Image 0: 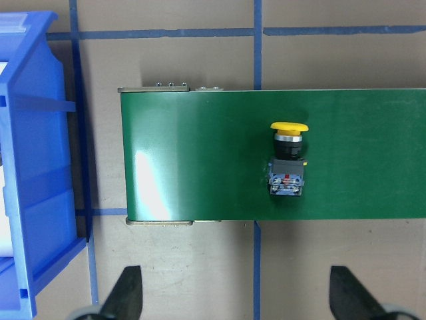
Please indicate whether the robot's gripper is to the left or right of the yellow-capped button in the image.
left
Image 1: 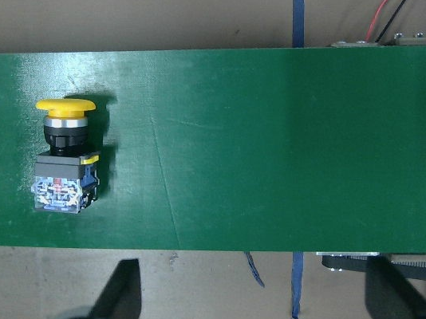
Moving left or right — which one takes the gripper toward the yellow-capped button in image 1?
left
